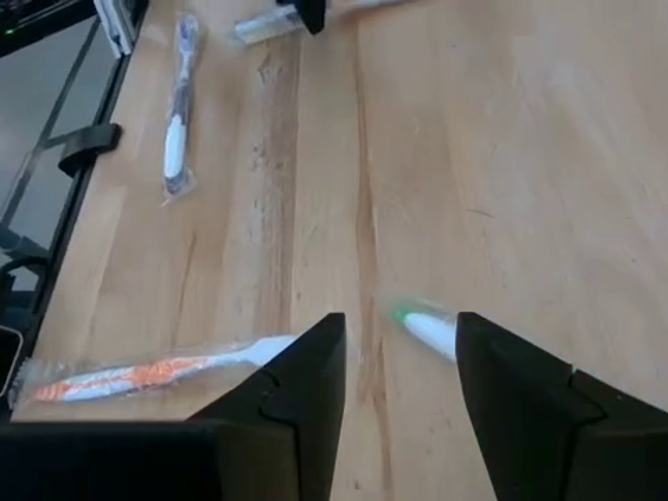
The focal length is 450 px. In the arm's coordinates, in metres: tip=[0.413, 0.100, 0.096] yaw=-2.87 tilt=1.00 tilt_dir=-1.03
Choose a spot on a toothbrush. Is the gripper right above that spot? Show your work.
Toothbrush: at (124, 380)
Going straight down, the gripper lands at: (467, 414)
Offset right in the image ≈ -0.180 m
Offset up in the image ≈ 0.031 m
Image right, in the arm's axes = (cos(yaw), sin(yaw)) = (cos(-2.87), sin(-2.87)) = (-0.963, -0.268)
Image up, in the arm's axes = (-sin(yaw), cos(yaw)) = (0.268, -0.963)
Move = offset right × image right + offset up × image up = -0.180 × (-0.963, -0.268) + 0.031 × (0.268, -0.963) = (0.182, 0.018) m
New position = tip + move = (0.413, 0.100) + (0.182, 0.018) = (0.595, 0.118) m
Distance to move = √(0.182² + 0.018²) = 0.183 m
Lined up (within 0.02 m)? 0.183 ≥ 0.02, so no
